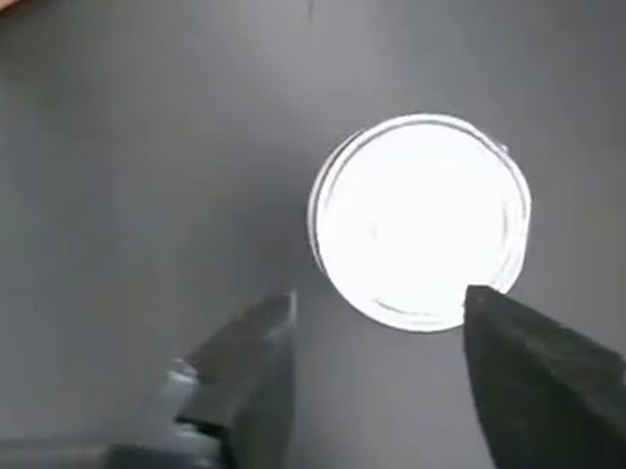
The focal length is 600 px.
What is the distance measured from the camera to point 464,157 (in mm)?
228

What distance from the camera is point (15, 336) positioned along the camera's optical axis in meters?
0.261

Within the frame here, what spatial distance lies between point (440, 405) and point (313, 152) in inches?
4.97

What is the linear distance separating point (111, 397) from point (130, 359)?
1.9 cm

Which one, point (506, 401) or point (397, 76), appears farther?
point (397, 76)

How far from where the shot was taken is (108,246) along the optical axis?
25.9cm

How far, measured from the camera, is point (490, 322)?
8.7 centimetres

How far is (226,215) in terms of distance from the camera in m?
0.259

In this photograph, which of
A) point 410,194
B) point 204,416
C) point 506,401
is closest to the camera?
point 204,416

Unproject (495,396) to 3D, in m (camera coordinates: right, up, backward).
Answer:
(0.027, -0.024, -0.088)

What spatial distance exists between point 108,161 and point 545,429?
22.5cm

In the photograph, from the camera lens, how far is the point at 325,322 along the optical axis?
26.3cm

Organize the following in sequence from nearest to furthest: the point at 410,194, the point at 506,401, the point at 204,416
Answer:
1. the point at 204,416
2. the point at 506,401
3. the point at 410,194

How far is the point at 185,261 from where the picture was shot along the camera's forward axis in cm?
26.0

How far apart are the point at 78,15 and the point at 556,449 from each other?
254mm

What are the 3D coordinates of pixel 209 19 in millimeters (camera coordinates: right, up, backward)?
(-45, 93, -253)

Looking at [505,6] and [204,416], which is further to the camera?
[505,6]

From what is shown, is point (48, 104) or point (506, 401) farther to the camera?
point (48, 104)

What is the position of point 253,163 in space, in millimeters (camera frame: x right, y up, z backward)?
(-26, 31, -257)

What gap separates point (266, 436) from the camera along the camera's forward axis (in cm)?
7.8

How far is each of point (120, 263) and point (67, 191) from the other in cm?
3.9

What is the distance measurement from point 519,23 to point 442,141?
0.076 metres

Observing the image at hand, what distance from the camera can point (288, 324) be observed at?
0.092 m
